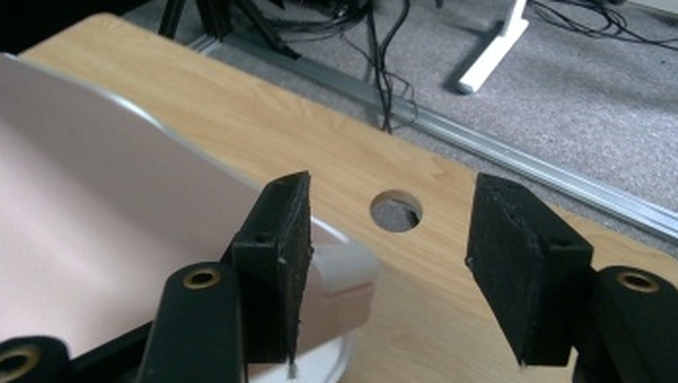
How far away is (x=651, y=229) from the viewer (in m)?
1.085

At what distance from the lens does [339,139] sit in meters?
0.465

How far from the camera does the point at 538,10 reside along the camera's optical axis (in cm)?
175.8

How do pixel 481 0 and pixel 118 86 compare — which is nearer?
pixel 118 86

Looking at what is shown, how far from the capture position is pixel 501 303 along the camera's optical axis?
88mm

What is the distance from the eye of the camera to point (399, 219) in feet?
1.350

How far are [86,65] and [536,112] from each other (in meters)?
1.282

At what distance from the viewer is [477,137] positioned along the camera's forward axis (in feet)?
4.242

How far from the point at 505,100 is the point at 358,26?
0.653 meters

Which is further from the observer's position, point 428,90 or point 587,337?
point 428,90

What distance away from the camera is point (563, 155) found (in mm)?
1261

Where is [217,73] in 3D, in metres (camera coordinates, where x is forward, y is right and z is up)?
(0.537, -0.152, 0.149)

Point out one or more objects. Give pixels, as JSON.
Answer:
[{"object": "lid", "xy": [61, 249]}]

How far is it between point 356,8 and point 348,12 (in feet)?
0.144

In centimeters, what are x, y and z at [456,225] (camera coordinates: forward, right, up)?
(39.3, 10.9, -3.2)

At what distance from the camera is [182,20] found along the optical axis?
167.0 cm

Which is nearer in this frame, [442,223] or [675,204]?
[442,223]

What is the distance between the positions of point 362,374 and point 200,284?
27.4 cm
